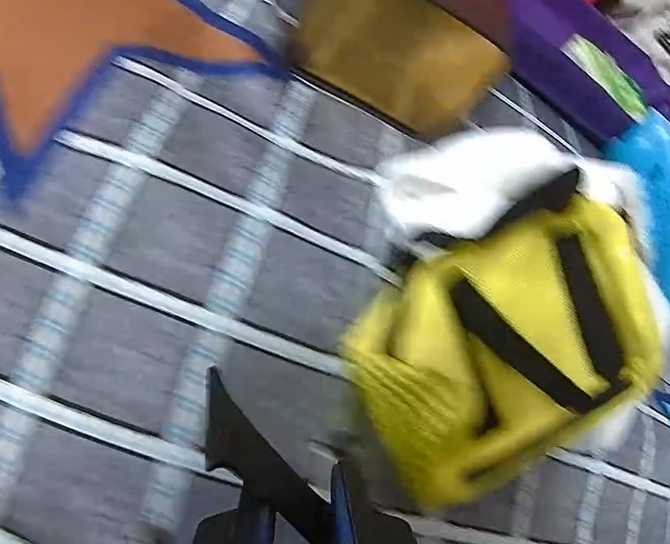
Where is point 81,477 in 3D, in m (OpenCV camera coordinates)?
(-0.061, 0.048, 0.104)

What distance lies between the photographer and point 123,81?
0.521 feet

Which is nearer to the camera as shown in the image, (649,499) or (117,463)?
(117,463)

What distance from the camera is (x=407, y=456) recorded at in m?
0.134

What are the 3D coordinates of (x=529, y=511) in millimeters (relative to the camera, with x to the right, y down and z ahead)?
(75, 86, 164)

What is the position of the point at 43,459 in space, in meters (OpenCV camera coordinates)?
(-0.071, 0.044, 0.102)

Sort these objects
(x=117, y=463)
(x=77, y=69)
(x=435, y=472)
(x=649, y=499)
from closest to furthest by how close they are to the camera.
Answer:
(x=117, y=463) < (x=435, y=472) < (x=77, y=69) < (x=649, y=499)

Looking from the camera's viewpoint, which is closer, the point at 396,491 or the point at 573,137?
the point at 396,491

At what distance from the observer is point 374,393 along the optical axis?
136 millimetres

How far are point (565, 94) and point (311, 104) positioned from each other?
19.2 cm

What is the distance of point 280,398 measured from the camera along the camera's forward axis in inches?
5.40

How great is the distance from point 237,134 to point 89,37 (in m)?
0.072

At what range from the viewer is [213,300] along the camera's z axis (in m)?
0.141

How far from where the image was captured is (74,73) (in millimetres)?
152

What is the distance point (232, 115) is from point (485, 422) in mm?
133

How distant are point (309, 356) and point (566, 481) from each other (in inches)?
4.77

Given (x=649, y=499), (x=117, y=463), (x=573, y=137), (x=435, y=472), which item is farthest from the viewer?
(x=573, y=137)

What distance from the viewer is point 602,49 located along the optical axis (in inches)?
16.61

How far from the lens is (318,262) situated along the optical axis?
0.162m

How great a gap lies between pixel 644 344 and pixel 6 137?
8.41 inches

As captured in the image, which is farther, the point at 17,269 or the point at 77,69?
the point at 77,69

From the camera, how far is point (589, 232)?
14.8 cm

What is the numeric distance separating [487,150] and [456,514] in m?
0.122
